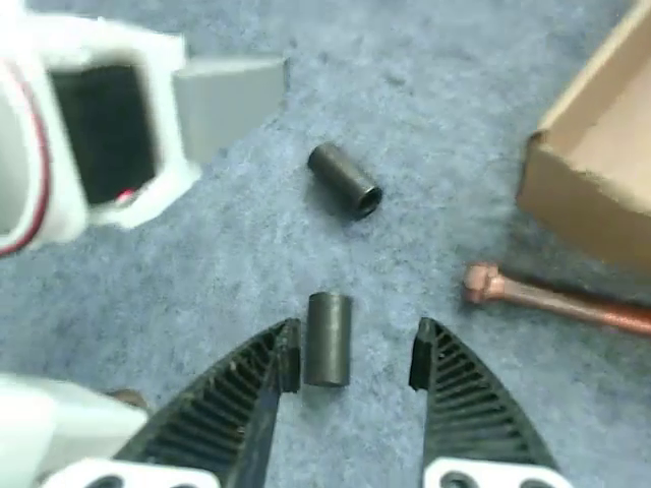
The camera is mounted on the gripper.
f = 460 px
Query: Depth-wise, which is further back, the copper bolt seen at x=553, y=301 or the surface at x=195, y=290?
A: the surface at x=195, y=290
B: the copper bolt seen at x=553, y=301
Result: A
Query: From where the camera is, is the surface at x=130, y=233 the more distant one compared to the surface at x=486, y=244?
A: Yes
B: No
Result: A
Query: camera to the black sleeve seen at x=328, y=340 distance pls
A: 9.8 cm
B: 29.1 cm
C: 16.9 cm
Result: C
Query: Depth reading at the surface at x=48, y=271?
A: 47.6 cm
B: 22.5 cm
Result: B
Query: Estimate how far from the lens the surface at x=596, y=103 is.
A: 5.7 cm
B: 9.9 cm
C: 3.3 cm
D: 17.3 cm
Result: D
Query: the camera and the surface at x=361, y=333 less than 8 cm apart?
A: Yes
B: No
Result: B
